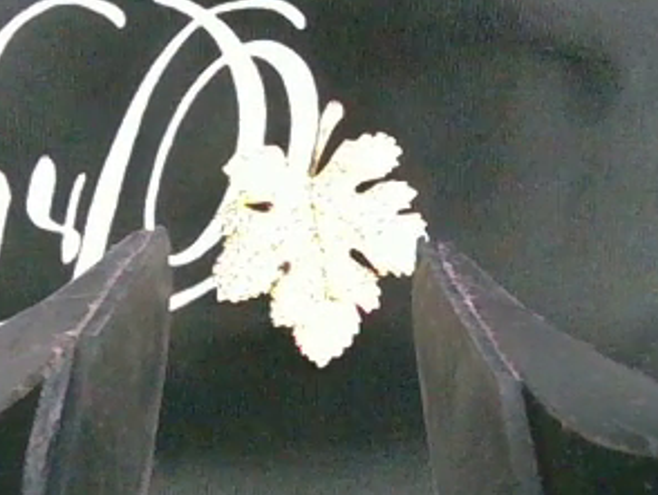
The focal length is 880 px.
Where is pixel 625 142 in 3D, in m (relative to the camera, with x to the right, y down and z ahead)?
(0.052, -0.019, 0.155)

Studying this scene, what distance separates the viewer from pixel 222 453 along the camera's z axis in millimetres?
164

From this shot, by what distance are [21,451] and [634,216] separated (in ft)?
0.39

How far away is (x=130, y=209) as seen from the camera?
15.6cm

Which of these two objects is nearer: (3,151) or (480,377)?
(480,377)

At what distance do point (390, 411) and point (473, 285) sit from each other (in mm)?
51

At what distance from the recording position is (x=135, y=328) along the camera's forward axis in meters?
0.12

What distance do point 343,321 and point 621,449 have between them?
0.10m

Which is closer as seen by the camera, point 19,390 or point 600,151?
point 19,390

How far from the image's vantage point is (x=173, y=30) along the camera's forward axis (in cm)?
14.4

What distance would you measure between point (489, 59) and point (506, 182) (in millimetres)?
23

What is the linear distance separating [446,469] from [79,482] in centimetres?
4.9

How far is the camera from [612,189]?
15.8cm

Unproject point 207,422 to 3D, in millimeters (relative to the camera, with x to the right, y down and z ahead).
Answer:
(-22, 31, 163)

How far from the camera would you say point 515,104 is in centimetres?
15.2

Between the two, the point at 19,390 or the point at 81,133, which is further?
the point at 81,133

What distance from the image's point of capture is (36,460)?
0.08m

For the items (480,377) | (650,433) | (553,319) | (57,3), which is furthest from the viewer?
(553,319)

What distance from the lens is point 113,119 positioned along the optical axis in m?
0.15

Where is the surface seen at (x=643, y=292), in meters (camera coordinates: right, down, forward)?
(0.057, 0.008, 0.163)

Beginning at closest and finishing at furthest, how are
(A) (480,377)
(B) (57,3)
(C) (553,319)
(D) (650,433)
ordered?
(D) (650,433) → (A) (480,377) → (B) (57,3) → (C) (553,319)

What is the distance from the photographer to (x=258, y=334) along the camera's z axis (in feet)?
0.53
